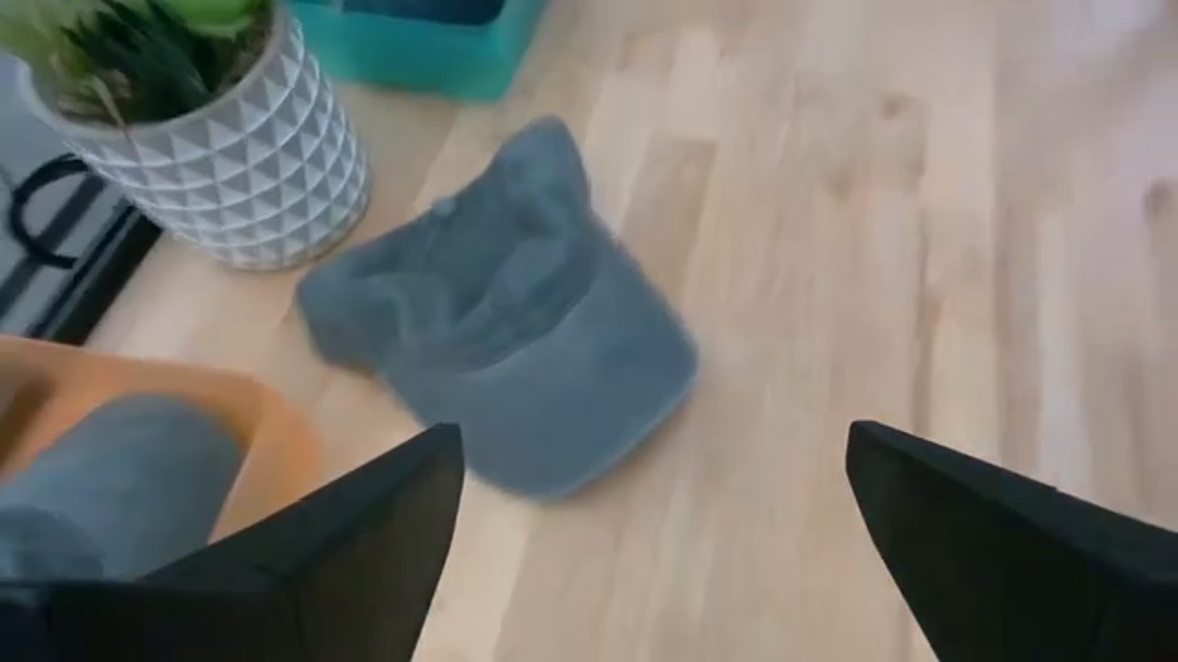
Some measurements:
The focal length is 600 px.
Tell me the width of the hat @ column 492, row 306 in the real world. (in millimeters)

152

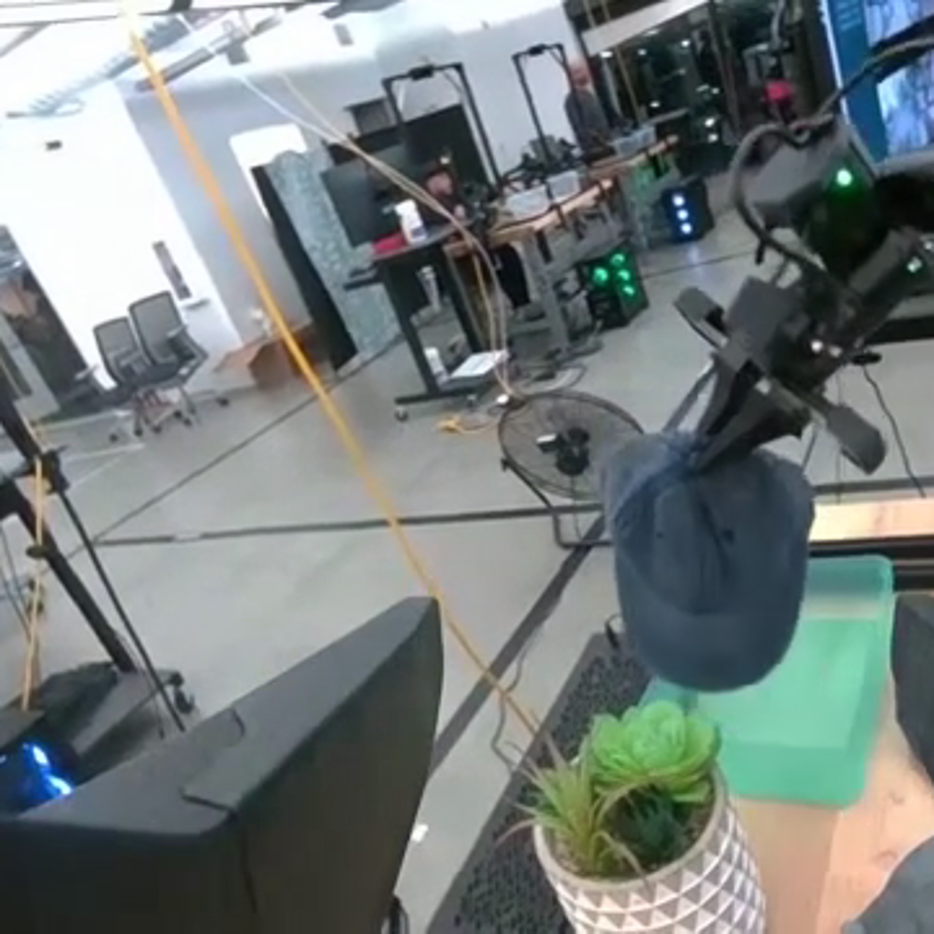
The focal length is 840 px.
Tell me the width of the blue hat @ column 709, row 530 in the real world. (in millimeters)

133

